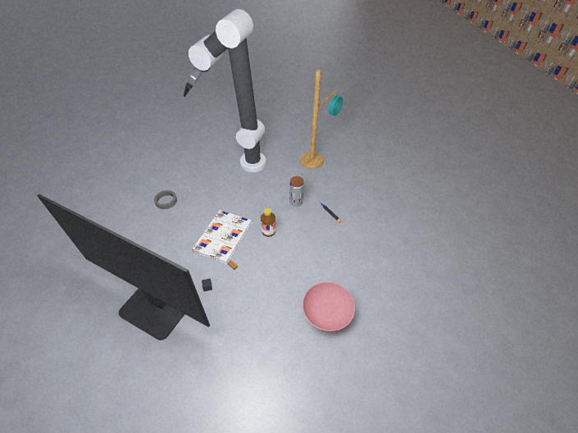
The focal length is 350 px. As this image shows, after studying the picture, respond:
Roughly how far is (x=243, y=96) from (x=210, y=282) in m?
0.785

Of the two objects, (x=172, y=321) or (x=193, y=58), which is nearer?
(x=172, y=321)

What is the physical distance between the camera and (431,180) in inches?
69.53

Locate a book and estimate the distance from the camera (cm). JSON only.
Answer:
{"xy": [222, 236], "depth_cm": 150.6}

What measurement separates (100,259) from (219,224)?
0.498 meters

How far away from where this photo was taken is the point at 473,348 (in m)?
1.225

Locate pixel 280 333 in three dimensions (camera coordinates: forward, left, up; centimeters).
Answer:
(125.6, 2.9, -41.3)

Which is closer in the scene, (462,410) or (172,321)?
(462,410)

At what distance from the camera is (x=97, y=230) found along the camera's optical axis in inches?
38.28

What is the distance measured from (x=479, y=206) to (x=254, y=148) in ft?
3.650

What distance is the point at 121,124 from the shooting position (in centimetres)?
204.1

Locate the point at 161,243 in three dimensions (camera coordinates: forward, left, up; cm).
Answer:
(150.0, 53.9, -11.5)

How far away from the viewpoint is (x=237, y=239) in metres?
1.495

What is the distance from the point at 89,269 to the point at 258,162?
881mm

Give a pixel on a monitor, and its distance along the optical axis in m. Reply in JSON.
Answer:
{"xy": [136, 272], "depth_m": 1.083}

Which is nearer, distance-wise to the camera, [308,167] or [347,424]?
[347,424]

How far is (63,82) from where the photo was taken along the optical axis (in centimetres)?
233.1

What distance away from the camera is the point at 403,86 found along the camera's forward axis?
235.2 cm

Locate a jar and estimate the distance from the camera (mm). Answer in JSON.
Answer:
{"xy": [296, 191], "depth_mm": 1556}

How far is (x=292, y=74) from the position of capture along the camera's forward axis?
8.006ft
